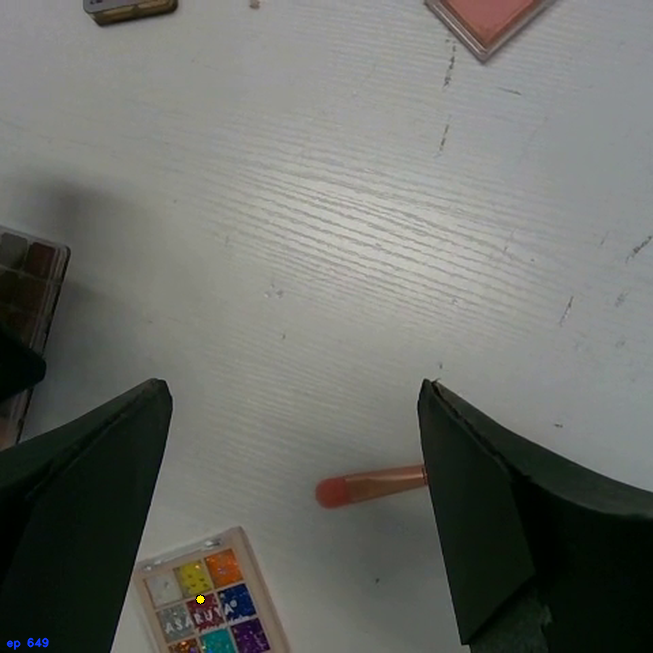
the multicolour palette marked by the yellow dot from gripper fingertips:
195 mm.
